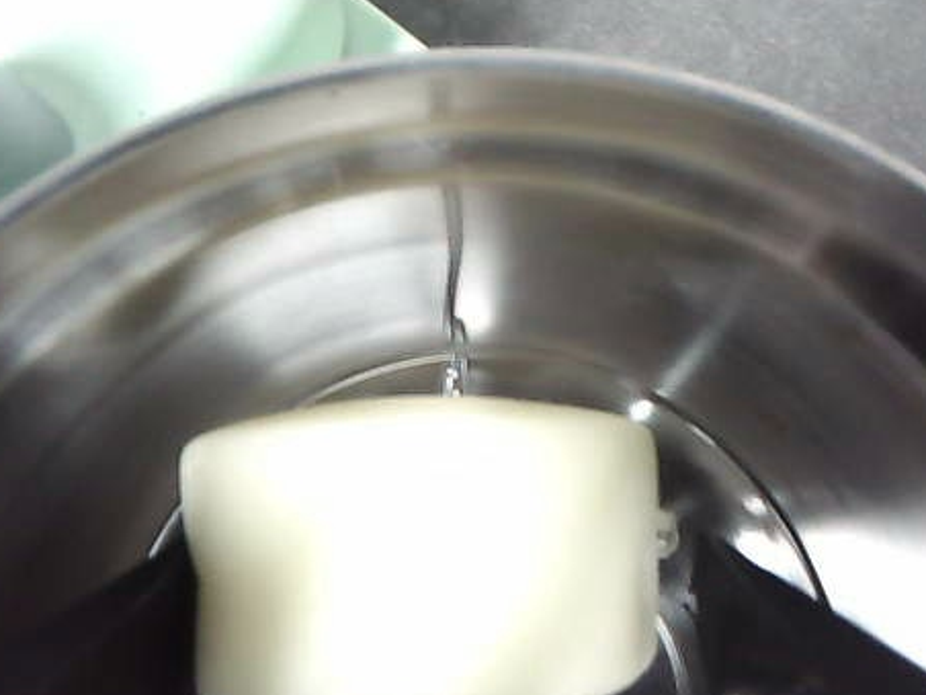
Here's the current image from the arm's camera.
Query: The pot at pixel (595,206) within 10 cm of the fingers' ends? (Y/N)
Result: Y
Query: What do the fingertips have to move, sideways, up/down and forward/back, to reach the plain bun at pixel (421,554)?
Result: left: 0.4 cm, up: 1.8 cm, back: 2.4 cm
